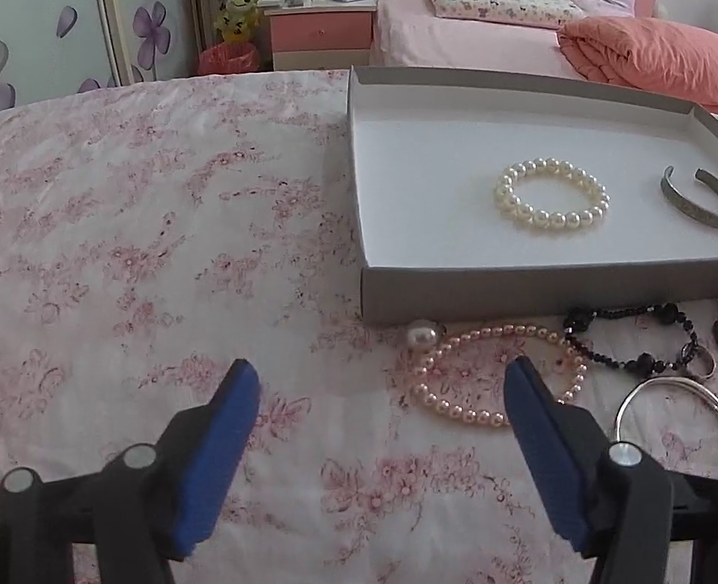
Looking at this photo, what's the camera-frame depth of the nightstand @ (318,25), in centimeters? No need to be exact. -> 165 centimeters.
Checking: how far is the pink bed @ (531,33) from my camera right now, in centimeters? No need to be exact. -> 140 centimeters.
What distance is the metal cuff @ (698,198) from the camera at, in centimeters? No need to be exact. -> 26 centimeters.
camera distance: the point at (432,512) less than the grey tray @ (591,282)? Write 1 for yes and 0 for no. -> 1
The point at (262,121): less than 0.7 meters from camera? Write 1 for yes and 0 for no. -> 1
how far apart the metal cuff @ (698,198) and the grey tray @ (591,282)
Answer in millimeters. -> 182 millimeters.
